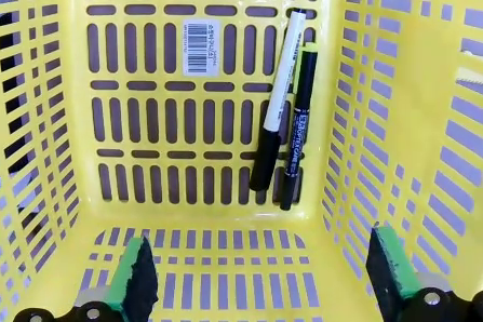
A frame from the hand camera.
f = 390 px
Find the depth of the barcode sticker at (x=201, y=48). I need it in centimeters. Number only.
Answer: 26.6
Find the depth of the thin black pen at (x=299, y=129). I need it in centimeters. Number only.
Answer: 28.9
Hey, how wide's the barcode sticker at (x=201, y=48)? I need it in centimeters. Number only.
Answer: 2.5
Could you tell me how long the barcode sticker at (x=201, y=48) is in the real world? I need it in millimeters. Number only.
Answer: 39
